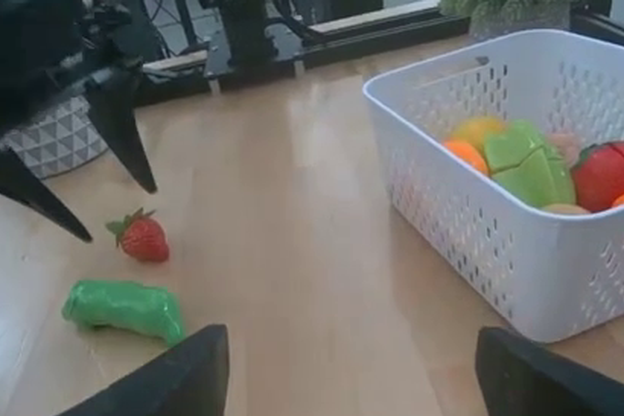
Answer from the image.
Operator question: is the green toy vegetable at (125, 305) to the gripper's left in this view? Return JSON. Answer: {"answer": true}
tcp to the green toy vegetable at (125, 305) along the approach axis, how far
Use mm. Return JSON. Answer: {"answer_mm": 173}
